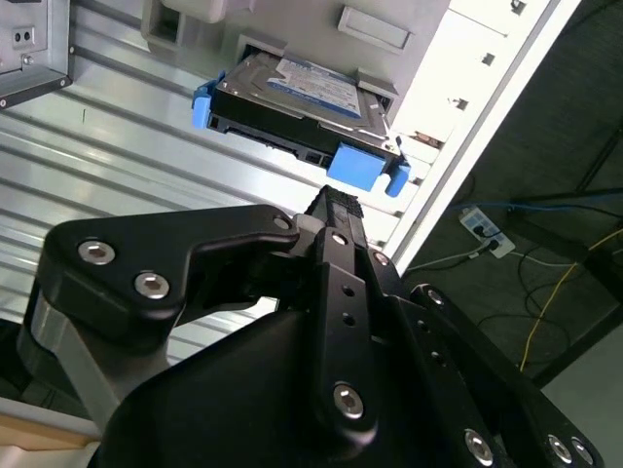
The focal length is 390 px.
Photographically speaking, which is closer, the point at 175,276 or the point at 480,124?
the point at 175,276

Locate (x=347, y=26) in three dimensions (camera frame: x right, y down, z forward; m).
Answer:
(0.028, -0.156, 0.293)

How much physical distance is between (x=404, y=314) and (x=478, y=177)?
1286 mm

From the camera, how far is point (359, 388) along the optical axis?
6.9cm

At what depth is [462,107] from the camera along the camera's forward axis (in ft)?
1.121

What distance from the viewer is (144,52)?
1.069 ft

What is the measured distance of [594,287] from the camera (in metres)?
1.476

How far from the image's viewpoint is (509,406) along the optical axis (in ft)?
0.306

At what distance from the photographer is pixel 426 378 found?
80 millimetres

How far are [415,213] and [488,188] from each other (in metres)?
1.008

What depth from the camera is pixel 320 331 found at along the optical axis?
3.09 inches

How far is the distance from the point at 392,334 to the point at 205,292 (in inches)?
1.95

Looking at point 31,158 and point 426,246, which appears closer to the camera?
point 31,158

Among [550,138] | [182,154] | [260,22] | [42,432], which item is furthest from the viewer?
[550,138]

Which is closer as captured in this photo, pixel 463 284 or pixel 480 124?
pixel 480 124

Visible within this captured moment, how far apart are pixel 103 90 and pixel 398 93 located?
0.262 m

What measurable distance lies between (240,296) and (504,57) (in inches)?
12.60

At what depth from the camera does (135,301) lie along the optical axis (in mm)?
68

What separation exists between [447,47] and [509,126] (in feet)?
3.265

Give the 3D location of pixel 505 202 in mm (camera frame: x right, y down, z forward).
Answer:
(656, -97, 1286)

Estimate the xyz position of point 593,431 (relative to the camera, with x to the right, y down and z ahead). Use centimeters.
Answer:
(109.7, 77.4, 147.7)

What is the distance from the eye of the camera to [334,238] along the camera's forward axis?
125mm

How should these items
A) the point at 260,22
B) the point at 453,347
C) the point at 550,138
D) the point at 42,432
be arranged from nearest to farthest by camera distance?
the point at 453,347 → the point at 260,22 → the point at 42,432 → the point at 550,138
